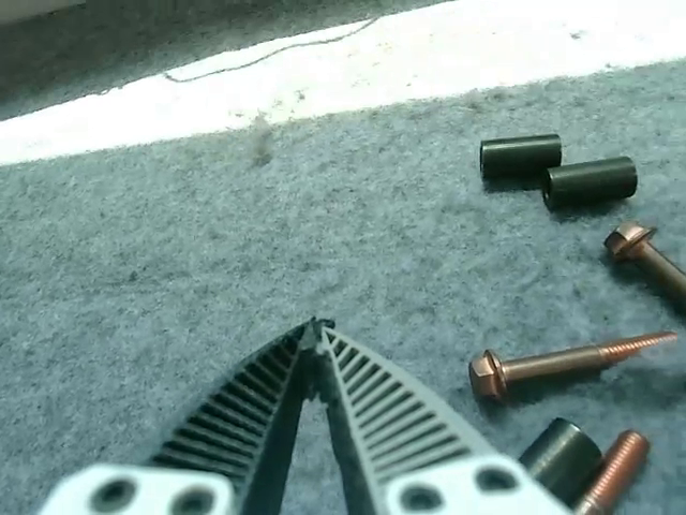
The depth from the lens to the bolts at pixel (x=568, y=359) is 17.6 cm.
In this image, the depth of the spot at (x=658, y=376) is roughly 17.5 cm.
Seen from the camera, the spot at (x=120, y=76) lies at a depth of 35.0 cm.
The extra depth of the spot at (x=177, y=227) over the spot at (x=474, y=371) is 8.5 cm.
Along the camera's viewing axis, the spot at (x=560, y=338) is 18.9 cm out.
